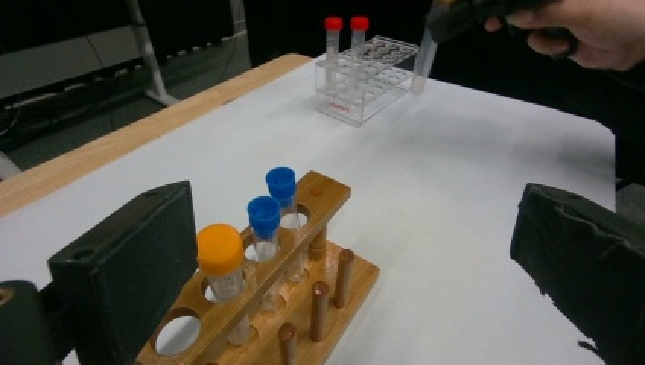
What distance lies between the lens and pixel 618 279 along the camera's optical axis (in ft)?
0.20

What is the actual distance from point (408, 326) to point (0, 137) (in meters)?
1.96

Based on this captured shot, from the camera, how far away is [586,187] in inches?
14.55

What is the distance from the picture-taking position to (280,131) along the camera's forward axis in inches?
17.55

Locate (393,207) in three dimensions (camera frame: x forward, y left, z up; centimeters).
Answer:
(34.0, -7.3, -2.5)

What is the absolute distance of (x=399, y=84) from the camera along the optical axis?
0.55m

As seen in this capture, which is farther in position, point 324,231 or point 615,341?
point 324,231

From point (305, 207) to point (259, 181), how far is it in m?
0.16

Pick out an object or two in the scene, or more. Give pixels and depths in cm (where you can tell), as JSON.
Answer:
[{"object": "orange-capped tube", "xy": [221, 247], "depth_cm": 14.0}, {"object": "wooden rack", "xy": [305, 303]}]

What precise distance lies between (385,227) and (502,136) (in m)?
0.25

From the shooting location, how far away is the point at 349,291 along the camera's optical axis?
22.9 cm

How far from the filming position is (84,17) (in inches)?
66.70

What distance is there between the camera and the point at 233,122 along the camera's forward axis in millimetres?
462

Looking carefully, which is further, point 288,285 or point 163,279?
point 288,285

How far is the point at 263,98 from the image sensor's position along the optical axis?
20.52 inches

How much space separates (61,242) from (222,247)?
250 millimetres

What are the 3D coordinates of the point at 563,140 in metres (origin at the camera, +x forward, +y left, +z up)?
(0.442, -0.325, 0.058)

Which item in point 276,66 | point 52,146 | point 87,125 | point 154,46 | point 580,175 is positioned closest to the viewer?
point 580,175
